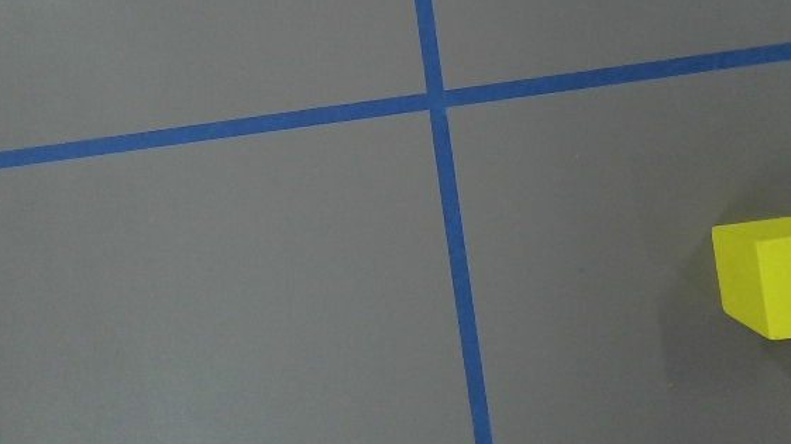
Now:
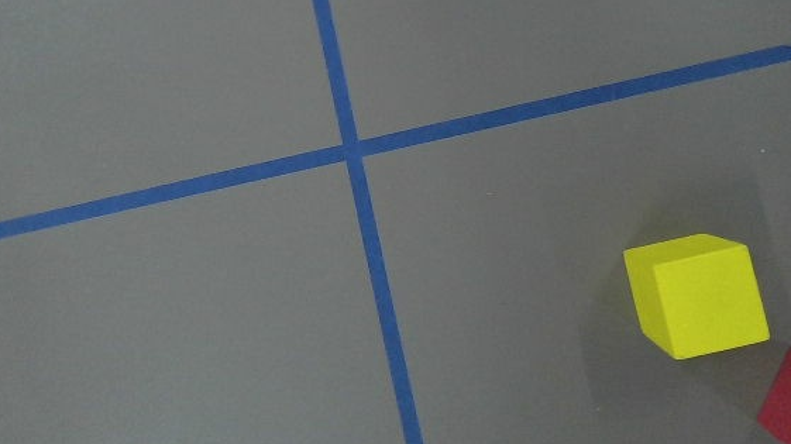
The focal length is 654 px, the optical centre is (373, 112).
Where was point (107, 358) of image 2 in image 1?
[166, 293]
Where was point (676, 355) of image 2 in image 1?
[770, 335]
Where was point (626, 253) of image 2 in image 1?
[715, 229]
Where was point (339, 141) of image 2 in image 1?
[423, 89]
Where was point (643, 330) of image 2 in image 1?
[726, 309]
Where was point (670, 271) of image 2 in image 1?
[772, 249]
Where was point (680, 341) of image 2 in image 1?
[776, 321]
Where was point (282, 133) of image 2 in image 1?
[364, 76]
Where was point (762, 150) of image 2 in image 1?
out of view
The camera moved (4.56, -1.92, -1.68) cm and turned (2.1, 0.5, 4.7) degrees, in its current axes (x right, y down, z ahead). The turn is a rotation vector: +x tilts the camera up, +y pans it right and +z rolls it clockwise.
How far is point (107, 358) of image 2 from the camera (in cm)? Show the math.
In image 1: (166, 293)
Lens distortion: small
Corrected for the turn = (166, 293) rotated by (-2.1, -0.5, -4.7) degrees = (174, 337)
Disparity in x = 174 - 107 = 67 px
Pixels from centre = 174 - 373 = -199 px
Depth = (focal length × move right - pixels from centre × move ahead) / disparity = (654 × 4.56 - (-199) × (-1.68)) / 67 = (2982.24 - 334.32) / 67 = 2647.92 / 67 = 39.5 cm
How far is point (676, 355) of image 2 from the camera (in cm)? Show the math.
In image 1: (770, 335)
Lens distortion: small
Corrected for the turn = (770, 335) rotated by (-2.1, -0.5, -4.7) degrees = (785, 327)
Disparity in x = 785 - 676 = 109 px
Pixels from centre = 785 - 373 = 412 px
Depth = (focal length × move right - pixels from centre × move ahead) / disparity = (654 × 4.56 - 412 × (-1.68)) / 109 = (2982.24 - (-692.16)) / 109 = 3674.4 / 109 = 33.7 cm
